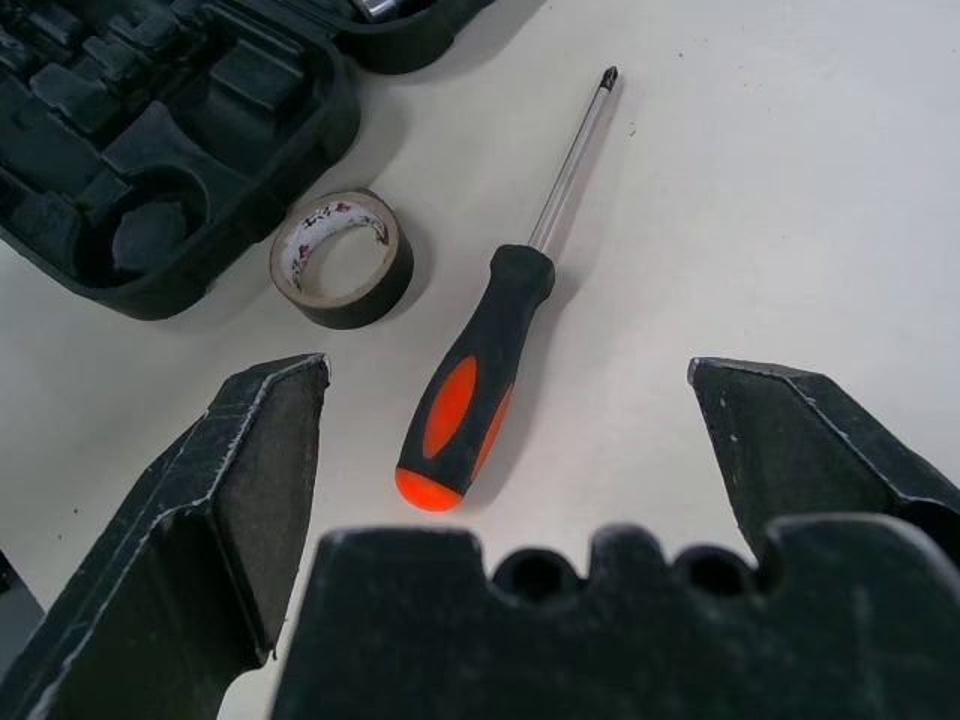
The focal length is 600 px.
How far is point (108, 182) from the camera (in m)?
0.25
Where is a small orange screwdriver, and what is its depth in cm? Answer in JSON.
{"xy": [461, 411], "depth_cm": 18.1}
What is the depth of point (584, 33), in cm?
24.1
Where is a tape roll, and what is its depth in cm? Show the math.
Location: (341, 210)
Opposite edges: (288, 298), (398, 225)
Apparent size = √((398 - 288)² + (298 - 225)²) = 132 px
Physical size ≈ 4.7 cm
Depth = focal length · physical size / apparent size = 600 · 4.7 / 132 = 21.4 cm
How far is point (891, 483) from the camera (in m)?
0.06
